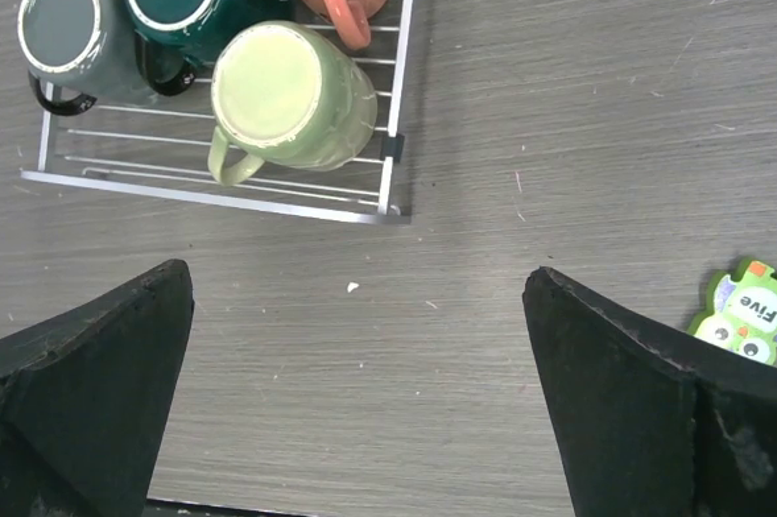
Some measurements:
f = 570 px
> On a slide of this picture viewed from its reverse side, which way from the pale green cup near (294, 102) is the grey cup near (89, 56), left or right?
right
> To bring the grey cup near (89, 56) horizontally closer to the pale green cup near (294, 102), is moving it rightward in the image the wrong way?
no
